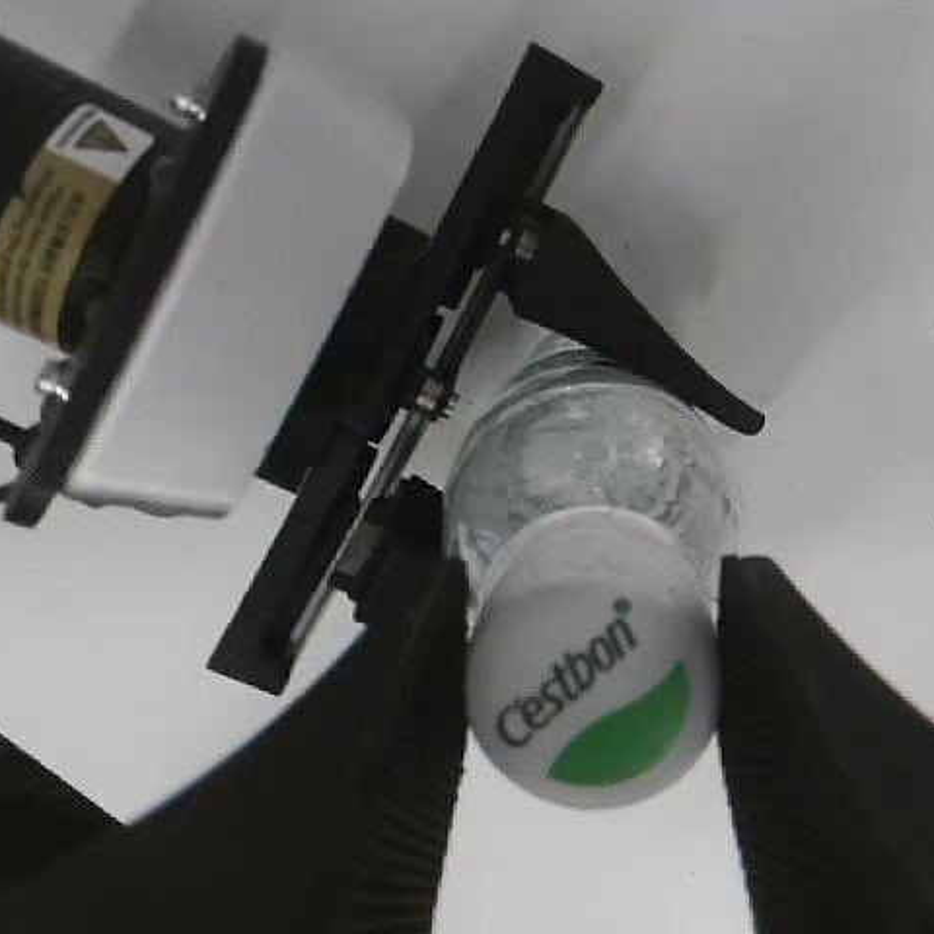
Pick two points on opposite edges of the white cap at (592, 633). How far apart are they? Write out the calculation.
Actual span ≈ 3.8 cm
Endpoints: (592, 508), (592, 806)
Apparent span = 806 - 508 = 298 px
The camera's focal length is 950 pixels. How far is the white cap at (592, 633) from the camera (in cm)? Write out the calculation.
Depth = focal length × actual span / apparent span = 950 × 3.8 / 298 = 12.1 cm
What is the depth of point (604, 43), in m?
0.294
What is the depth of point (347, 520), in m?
0.236
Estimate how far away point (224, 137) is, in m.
0.136
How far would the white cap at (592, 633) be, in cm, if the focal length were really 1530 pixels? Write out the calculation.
Depth = focal length × actual span / apparent span = 1530 × 3.8 / 298 = 19.5 cm
